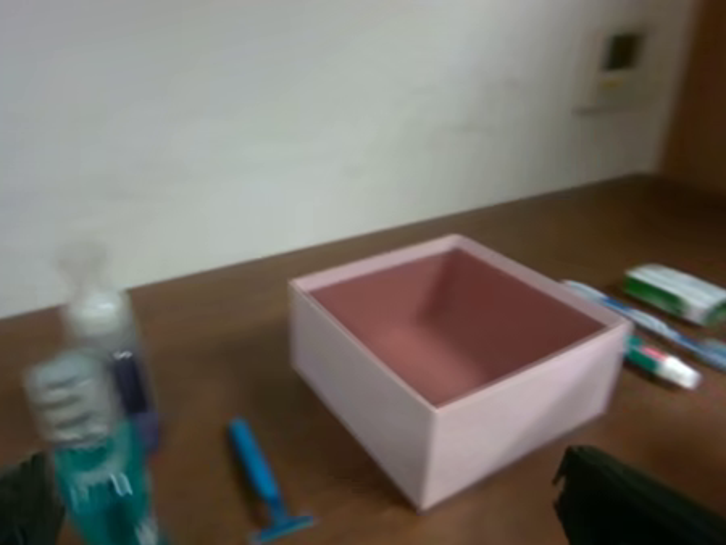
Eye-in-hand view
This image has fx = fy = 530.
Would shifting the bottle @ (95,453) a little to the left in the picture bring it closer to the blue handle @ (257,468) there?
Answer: no
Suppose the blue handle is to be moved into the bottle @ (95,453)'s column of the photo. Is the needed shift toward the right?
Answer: no
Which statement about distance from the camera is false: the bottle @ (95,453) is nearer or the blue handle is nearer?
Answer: the blue handle is nearer
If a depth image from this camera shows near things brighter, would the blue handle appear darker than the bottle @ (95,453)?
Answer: yes
